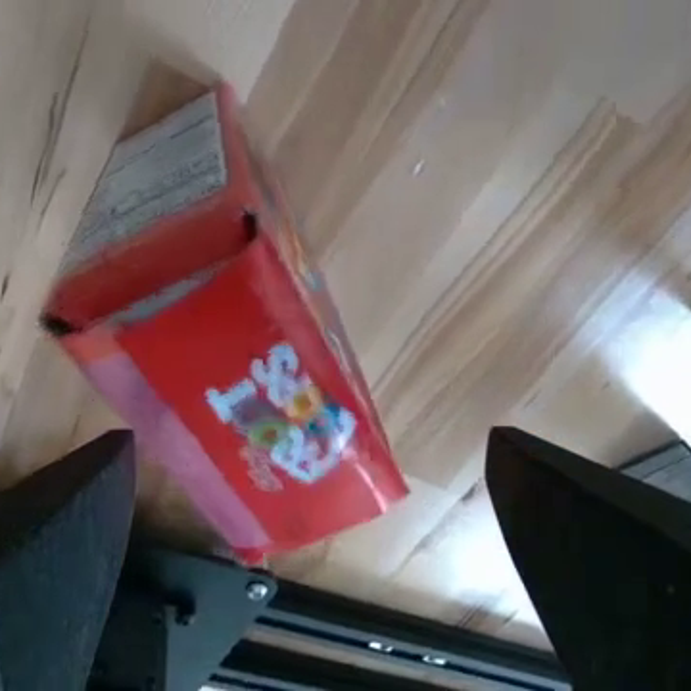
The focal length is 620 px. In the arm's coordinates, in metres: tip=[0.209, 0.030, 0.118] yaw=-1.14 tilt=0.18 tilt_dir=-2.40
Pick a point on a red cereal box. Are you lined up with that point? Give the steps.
Red cereal box: at (229, 402)
Where the gripper would land: (317, 444)
Error right in the image ≈ -0.016 m
Error up in the image ≈ 0.009 m
Image right, in the arm's axes = (cos(yaw), sin(yaw)) = (cos(-1.14), sin(-1.14)) = (0.418, -0.909)
Image up, in the arm's axes = (-sin(yaw), cos(yaw)) = (0.909, 0.418)
Move = error right * image right + error up * image up = -0.016 * (0.418, -0.909) + 0.009 * (0.909, 0.418) = (0.001, 0.018) m
Goal = tip + move = (0.209, 0.030) + (0.001, 0.018) = (0.210, 0.048) m
Length of the move = sqrt(0.001^2 + 0.018^2) = 0.018 m
Lined up (within 0.02 m)? 0.018 < 0.02, so yes
